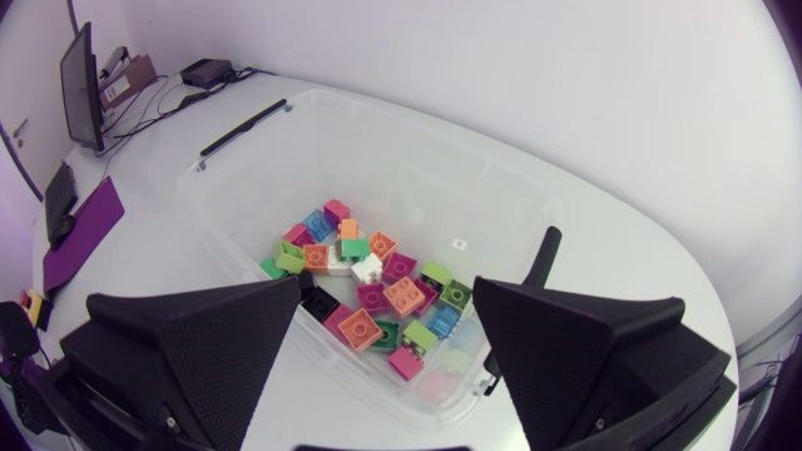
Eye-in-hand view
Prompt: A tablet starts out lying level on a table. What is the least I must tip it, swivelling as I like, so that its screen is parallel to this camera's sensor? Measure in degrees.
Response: 36°

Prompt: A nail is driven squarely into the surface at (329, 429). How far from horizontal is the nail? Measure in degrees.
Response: 90°

